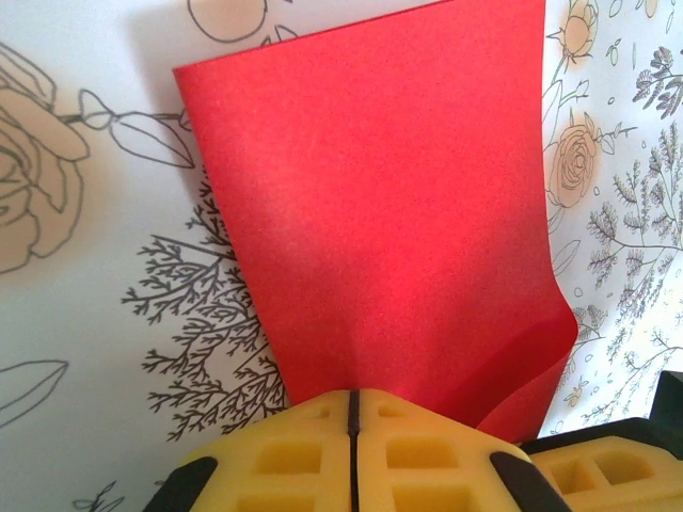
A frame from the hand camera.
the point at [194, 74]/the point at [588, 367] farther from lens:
The point at [588, 367]
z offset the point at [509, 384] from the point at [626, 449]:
2.3 cm
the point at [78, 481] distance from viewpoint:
6.4 cm
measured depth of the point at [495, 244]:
11.3 cm
